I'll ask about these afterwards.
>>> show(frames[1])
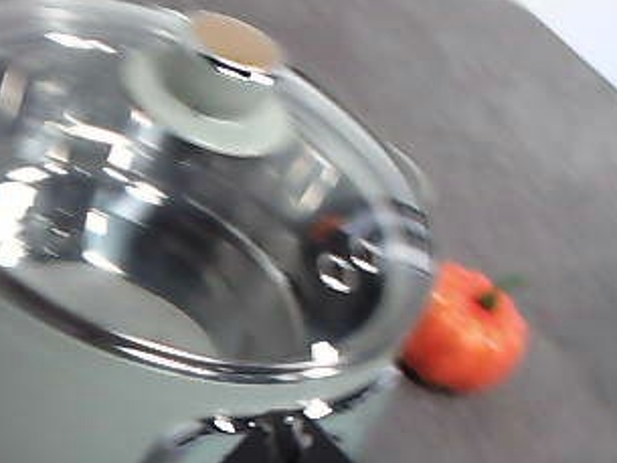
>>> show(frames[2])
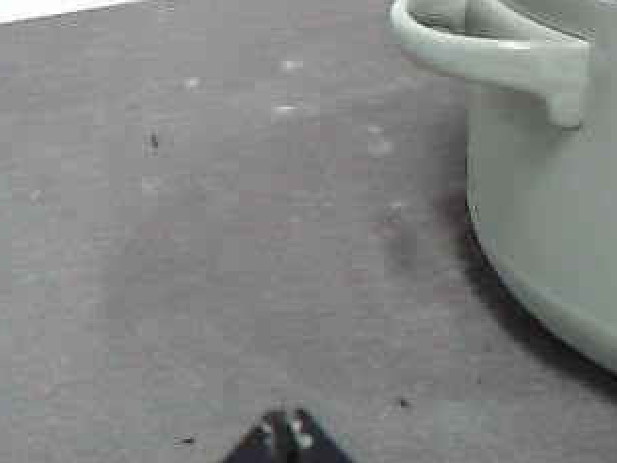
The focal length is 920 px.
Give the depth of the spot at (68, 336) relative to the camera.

14.3 inches

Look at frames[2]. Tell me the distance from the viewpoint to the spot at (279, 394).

12.6 inches

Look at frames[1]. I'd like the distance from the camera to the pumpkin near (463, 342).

21.3 inches

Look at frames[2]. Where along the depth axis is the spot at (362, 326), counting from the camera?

13.7 inches

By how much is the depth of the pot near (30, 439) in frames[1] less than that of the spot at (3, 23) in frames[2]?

17.3 inches

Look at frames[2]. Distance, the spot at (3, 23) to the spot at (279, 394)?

21.7 inches

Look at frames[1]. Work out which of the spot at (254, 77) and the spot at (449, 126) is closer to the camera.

the spot at (254, 77)

